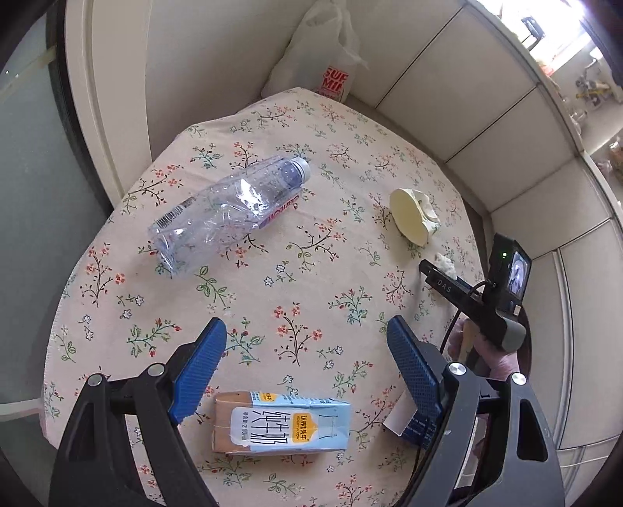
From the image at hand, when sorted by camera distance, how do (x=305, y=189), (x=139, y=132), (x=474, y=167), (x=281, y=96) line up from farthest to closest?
(x=474, y=167) > (x=281, y=96) > (x=305, y=189) > (x=139, y=132)

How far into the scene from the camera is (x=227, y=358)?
0.193 metres

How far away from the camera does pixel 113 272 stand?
6.76 inches

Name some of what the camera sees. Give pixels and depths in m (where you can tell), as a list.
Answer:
- blue milk carton (279, 426): 0.159 m
- crushed clear plastic bottle (229, 215)
- cup (413, 215): 0.310 m
- small dark blue box (411, 427): 0.191 m

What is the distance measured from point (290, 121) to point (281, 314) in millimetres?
292

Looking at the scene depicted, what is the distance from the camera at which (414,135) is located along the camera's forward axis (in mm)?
875

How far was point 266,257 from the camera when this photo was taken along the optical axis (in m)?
0.243

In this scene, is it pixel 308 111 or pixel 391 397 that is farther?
pixel 308 111

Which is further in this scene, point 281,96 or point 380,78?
point 380,78

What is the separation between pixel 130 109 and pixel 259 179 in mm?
151

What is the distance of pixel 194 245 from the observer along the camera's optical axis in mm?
197

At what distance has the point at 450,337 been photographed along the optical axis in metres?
0.254

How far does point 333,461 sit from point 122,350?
0.236 metres

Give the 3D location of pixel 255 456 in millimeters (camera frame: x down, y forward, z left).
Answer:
(185, 163, 48)

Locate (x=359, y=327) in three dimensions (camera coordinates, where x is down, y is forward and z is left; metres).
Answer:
(0.077, 0.256, -0.059)

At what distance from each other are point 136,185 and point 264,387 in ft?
0.812

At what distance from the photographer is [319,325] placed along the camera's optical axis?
0.239 meters

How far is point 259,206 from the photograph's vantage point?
0.211 metres
